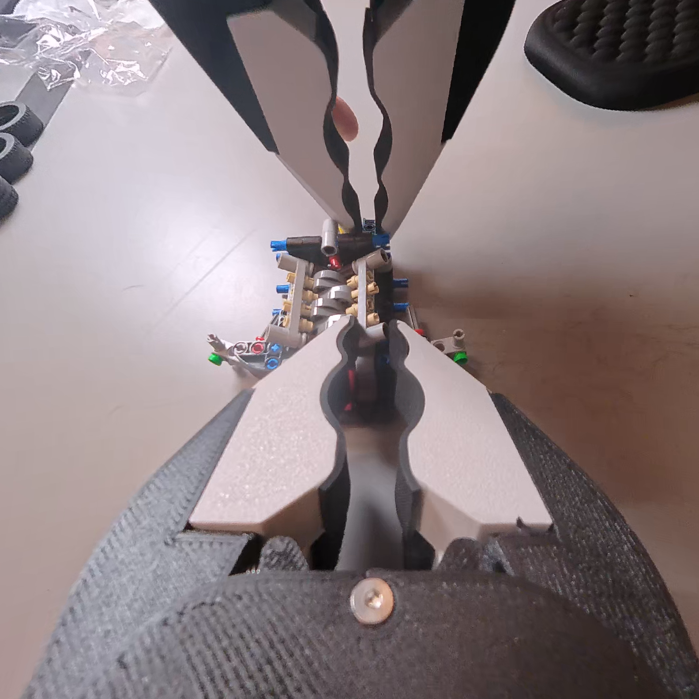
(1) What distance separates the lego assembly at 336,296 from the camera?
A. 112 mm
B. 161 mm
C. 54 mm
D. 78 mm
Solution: B.
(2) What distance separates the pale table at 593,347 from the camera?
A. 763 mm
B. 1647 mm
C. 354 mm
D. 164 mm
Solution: D.
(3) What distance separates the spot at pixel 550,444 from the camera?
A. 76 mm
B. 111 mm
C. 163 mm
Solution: A.
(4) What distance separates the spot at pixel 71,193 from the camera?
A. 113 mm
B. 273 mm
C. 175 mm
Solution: B.
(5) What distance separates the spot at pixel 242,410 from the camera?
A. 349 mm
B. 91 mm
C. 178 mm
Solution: B.
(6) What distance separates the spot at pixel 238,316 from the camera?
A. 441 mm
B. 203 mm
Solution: B.
